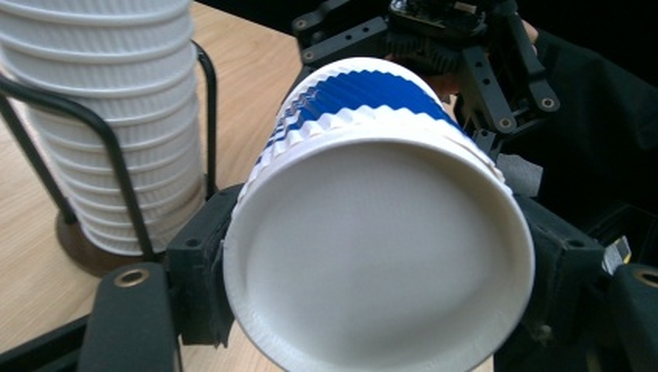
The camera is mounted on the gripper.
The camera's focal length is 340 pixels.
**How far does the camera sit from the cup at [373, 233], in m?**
0.070 metres.

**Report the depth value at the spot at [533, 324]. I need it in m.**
0.075 metres.

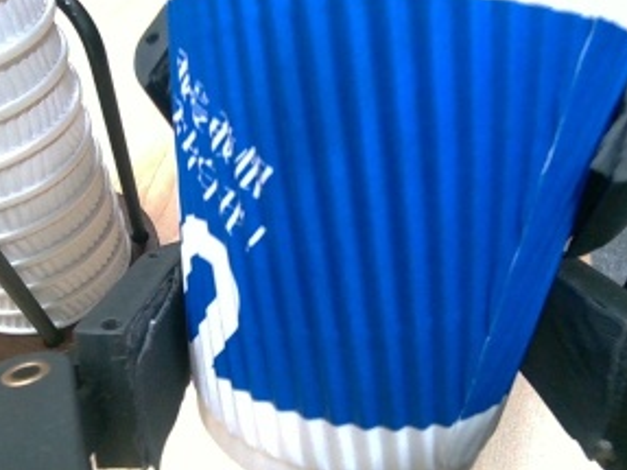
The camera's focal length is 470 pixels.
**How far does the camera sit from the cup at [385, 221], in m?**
0.053 metres.

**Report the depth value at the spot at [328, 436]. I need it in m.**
0.065 metres.

